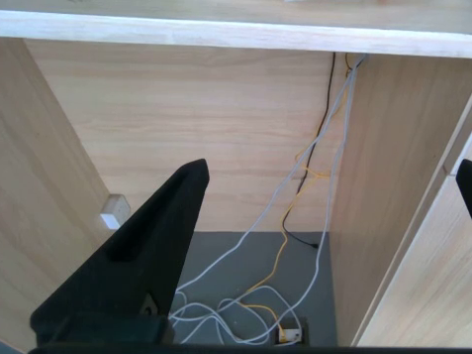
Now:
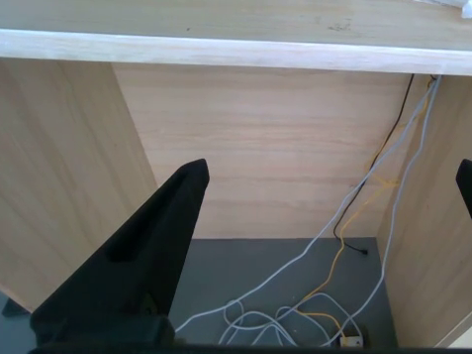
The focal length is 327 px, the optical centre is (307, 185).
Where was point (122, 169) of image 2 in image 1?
[48, 157]
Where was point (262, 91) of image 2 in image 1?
[186, 82]
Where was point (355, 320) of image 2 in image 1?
[296, 313]
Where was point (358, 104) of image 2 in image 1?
[284, 95]
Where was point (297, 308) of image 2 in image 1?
[239, 300]
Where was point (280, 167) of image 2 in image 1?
[218, 158]
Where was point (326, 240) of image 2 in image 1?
[276, 234]
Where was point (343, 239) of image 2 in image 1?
[295, 233]
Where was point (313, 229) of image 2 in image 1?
[263, 222]
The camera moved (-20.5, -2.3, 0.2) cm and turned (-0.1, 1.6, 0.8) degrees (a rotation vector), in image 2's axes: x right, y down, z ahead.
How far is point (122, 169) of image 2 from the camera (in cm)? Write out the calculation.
Match in image 1: (48, 157)
Lens distortion: small
Corrected for the turn = (48, 157) rotated by (0.1, -1.6, -0.8) degrees = (32, 160)
Disparity in x = 32 - 122 = -90 px
Pixels from centre = 32 - 307 = -275 px
Depth = (focal length * move right - pixels from centre * move ahead) / disparity = (327 * (-20.5) - (-275) * 0.2) / (-90) = (-6703.5 - (-55)) / (-90) = -6648.5 / (-90) = 73.9 cm
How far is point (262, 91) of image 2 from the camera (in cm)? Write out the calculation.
Match in image 1: (186, 82)
Lens distortion: small
Corrected for the turn = (186, 82) rotated by (0.1, -1.6, -0.8) degrees = (174, 82)
Disparity in x = 174 - 262 = -88 px
Pixels from centre = 174 - 307 = -133 px
Depth = (focal length * move right - pixels from centre * move ahead) / disparity = (327 * (-20.5) - (-133) * 0.2) / (-88) = (-6703.5 - (-26.6)) / (-88) = -6676.9 / (-88) = 75.9 cm
